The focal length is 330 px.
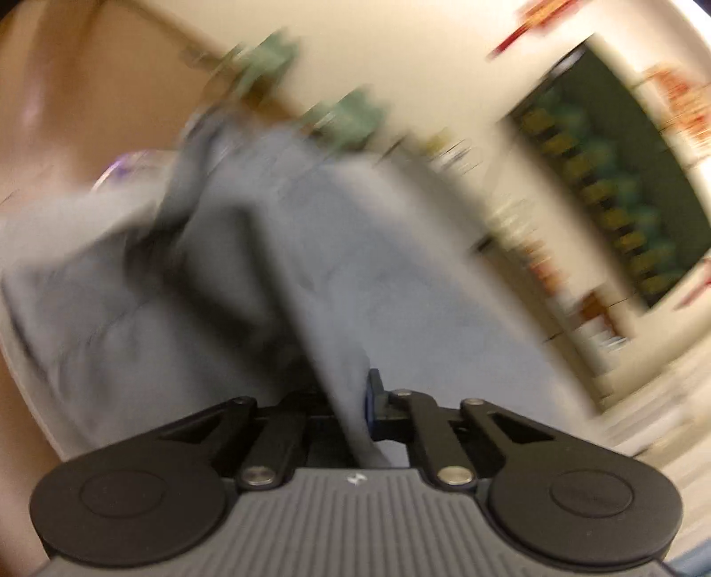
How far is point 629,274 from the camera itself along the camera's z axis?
56.41 inches

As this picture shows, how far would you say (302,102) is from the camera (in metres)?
1.91

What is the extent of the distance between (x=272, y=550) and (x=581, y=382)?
6.393ft

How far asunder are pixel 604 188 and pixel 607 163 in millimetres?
143

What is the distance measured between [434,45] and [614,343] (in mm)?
2000

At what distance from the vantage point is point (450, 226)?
59.95 inches

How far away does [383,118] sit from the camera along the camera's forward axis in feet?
5.65

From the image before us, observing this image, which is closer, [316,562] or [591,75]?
[316,562]

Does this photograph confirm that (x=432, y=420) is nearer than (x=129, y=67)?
Yes

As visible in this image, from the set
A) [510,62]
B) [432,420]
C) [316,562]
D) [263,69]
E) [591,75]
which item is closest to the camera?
[316,562]

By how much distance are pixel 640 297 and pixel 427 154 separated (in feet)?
4.96

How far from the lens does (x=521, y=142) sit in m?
1.46

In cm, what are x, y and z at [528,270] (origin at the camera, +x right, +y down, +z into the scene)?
(82.1, -14.6, 144.1)

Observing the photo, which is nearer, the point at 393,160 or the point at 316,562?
the point at 316,562

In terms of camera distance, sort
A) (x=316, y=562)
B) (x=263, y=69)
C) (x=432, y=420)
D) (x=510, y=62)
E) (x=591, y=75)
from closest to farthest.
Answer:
(x=316, y=562), (x=432, y=420), (x=591, y=75), (x=510, y=62), (x=263, y=69)

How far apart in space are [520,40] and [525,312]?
5.135ft

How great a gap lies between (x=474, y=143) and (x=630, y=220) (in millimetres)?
1005

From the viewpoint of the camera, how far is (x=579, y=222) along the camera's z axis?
1547mm

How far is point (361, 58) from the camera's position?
165.7 cm

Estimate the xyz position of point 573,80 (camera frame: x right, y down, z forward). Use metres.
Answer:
(1.143, -1.172, 1.176)

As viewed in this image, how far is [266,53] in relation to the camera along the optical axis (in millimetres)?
1730

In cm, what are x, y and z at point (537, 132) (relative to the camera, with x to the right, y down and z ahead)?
(94.5, -88.9, 139.0)

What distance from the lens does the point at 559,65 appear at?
1183mm
